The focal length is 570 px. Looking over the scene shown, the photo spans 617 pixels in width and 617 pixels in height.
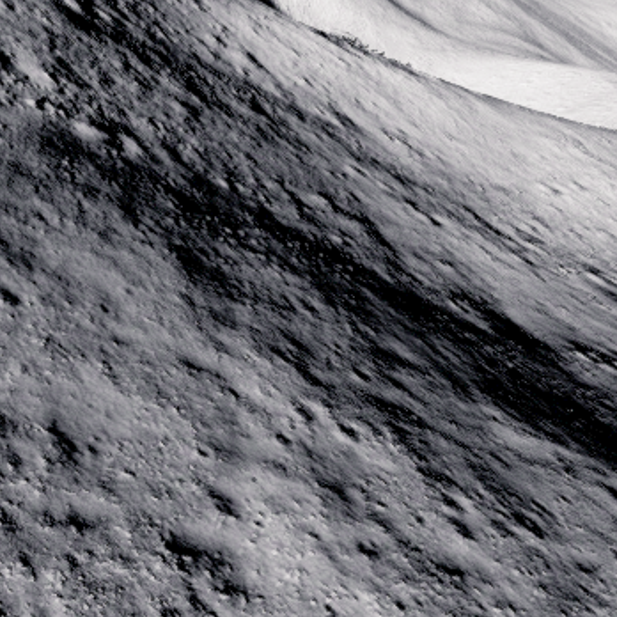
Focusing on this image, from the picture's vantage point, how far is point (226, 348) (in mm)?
11711

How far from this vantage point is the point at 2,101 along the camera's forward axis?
1731 cm

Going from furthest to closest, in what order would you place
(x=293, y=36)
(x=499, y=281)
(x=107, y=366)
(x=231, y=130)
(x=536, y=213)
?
(x=293, y=36) > (x=536, y=213) > (x=231, y=130) > (x=499, y=281) > (x=107, y=366)

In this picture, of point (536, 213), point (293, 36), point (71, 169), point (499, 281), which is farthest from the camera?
point (293, 36)

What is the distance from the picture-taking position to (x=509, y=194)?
116 ft

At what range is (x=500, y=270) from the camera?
2448 centimetres

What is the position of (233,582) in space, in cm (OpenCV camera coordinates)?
(-101, 366, 706)

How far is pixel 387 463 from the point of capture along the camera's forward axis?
10.1 metres

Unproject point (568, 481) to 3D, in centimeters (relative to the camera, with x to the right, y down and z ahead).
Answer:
(547, 365, 1142)

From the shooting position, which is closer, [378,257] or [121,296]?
[121,296]

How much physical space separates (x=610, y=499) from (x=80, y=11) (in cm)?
2812

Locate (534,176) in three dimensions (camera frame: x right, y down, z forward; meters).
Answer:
(14.84, -8.28, 39.25)

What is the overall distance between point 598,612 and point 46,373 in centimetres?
975

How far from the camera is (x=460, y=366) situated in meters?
14.8

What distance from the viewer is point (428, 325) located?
16.5 metres

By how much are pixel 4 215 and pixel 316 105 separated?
2443 centimetres

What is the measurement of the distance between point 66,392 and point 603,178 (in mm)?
42433

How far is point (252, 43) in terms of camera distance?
37036mm

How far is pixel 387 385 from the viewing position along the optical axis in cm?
1260

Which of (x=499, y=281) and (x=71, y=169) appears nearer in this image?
(x=71, y=169)

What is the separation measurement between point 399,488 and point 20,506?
19.6 ft

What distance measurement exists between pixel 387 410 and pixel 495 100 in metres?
44.2

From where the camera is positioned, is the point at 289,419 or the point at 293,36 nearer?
the point at 289,419
